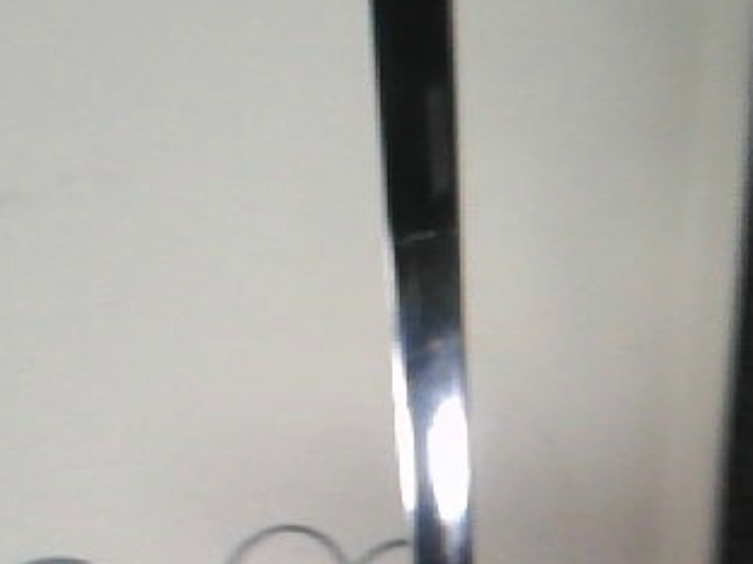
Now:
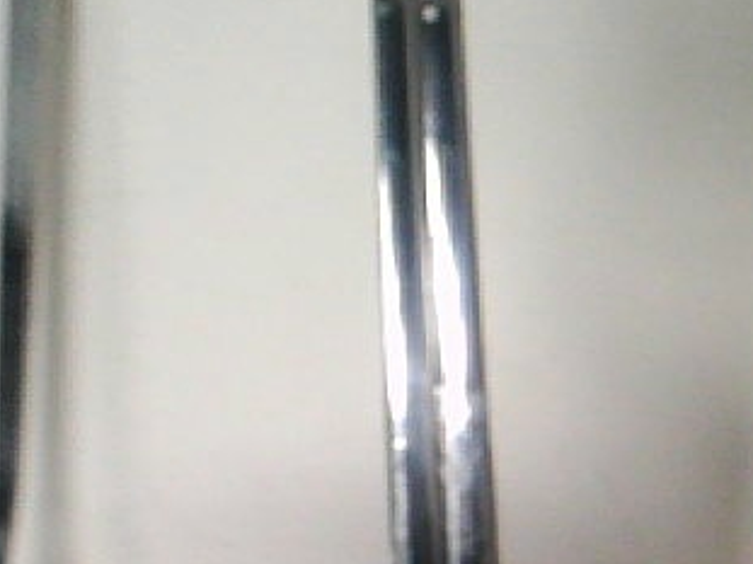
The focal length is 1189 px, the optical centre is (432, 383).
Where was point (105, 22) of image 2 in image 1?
[89, 14]
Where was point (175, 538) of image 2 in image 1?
[153, 491]
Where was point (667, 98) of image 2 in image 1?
[604, 90]
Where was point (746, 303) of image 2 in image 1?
[674, 278]
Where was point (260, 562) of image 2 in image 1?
[231, 513]
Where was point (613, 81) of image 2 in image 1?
[556, 74]
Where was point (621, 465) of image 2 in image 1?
[560, 425]
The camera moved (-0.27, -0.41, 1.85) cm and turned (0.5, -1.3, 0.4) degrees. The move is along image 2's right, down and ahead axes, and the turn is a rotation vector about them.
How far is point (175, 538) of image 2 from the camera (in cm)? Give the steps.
In image 1: (153, 491)
Lens distortion: small
Corrected for the turn = (153, 491) rotated by (-0.5, 1.3, -0.4) degrees = (182, 503)
Disparity in y = 503 - 538 = -35 px
Pixels from centre = 503 - 383 = 120 px
Depth = (focal length · move down - pixels from centre · move ahead) / disparity = (1189 · (-0.41) - 120 · 1.85) / (-35) = (-487.49 - 222) / (-35) = -709.49 / (-35) = 20.3 cm
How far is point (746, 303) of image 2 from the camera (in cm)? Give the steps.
In image 1: (674, 278)
Lens distortion: small
Corrected for the turn = (674, 278) rotated by (-0.5, 1.3, -0.4) degrees = (701, 286)
Disparity in x = 701 - 746 = -45 px
Pixels from centre = 701 - 432 = 269 px
Depth = (focal length · move right - pixels from centre · move ahead) / disparity = (1189 · (-0.27) - 269 · 1.85) / (-45) = (-321.03 - 497.65) / (-45) = -818.68 / (-45) = 18.2 cm
